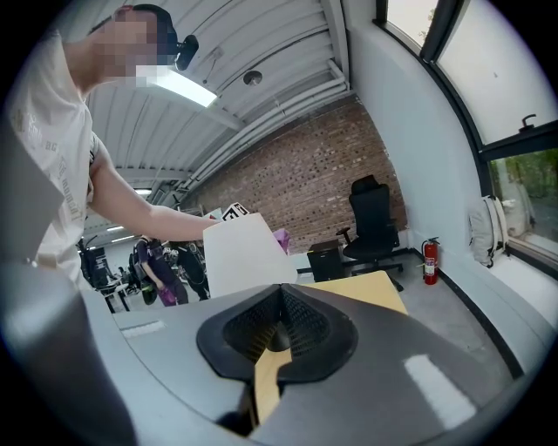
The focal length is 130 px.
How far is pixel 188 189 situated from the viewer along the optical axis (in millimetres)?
2962

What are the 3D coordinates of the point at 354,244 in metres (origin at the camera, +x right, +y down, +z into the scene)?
(0.845, 0.286, 1.387)

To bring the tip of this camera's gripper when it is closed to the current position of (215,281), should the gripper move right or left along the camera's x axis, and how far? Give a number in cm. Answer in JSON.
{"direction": "left", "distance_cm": 12.0}

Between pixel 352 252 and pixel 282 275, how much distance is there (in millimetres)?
1265

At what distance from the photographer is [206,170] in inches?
98.39

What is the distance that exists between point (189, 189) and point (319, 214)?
319.3cm

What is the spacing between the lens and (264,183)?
2.286 metres

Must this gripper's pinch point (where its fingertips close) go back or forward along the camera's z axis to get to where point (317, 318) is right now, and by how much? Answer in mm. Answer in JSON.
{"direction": "back", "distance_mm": 42}

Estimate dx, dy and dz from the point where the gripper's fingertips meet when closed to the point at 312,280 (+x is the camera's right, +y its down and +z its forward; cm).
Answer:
(49.4, 88.9, 177.6)

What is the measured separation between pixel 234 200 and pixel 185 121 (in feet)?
5.500

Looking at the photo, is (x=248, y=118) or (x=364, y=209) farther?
(x=248, y=118)

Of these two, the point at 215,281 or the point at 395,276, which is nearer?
the point at 215,281

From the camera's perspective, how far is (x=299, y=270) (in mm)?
2226

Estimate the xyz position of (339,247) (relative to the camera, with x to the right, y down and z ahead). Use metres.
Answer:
(0.775, 0.374, 1.633)

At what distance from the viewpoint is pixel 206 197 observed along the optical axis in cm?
300.4

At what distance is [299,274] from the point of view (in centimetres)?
219.6

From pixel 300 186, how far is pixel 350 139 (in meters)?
1.035

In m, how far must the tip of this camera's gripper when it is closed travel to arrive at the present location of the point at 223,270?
0.160

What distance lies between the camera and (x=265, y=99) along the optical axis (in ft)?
5.435

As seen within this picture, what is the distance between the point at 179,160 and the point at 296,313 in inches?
134.22

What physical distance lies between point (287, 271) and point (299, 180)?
1931mm

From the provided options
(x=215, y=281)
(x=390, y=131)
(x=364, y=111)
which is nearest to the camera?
(x=215, y=281)

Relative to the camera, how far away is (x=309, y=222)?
81.53 inches

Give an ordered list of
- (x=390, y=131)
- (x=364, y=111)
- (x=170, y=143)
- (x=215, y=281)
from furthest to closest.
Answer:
(x=170, y=143), (x=364, y=111), (x=390, y=131), (x=215, y=281)

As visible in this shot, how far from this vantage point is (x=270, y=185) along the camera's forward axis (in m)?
2.246

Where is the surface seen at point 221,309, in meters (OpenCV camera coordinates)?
(-0.035, 0.053, 0.064)

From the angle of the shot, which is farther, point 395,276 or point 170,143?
point 170,143
